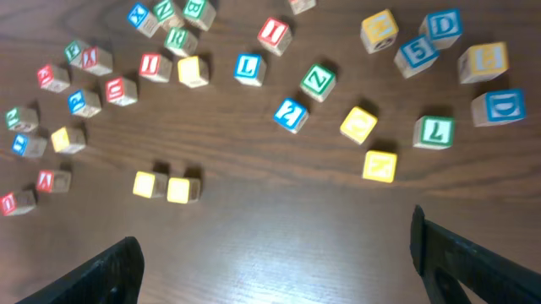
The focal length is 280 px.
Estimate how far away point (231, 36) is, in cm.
39.0
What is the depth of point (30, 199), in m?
0.459
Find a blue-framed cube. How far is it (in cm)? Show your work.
Position in the image: (292, 113)
Edges: (279, 107), (303, 123)
Apparent size = √((303 − 279)² + (123 − 107)²) = 29 px
Real size ≈ 3.5 cm
Distance from the camera = focal length × real size ÷ apparent size = 280 × 3.5 ÷ 29 = 33.8 cm
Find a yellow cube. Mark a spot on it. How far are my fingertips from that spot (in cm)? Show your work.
Where the fingertips would meet: at (267, 251), depth ≈ 9.5 cm
Yellow cube: at (380, 161), depth ≈ 29.5 cm
Ahead = object depth − fingertip depth = 29.5 − 9.5 = 20.0 cm
Right of the fingertips ≈ 12.2 cm
Down from the fingertips ≈ -2.3 cm
Straight-line distance = √(ahead² + right² + down²) = √(20.0² + 12.2² + (-2.3)²) = 23.5 cm
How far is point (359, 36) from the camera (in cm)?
34.2
